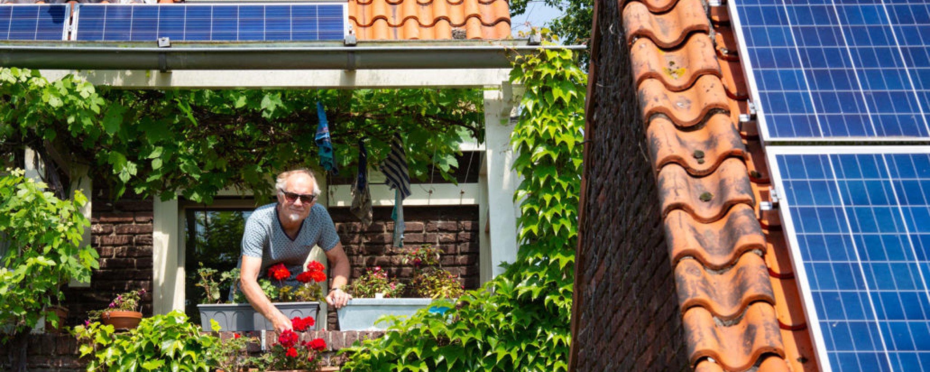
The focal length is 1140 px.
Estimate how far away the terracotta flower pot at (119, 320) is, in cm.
936.7
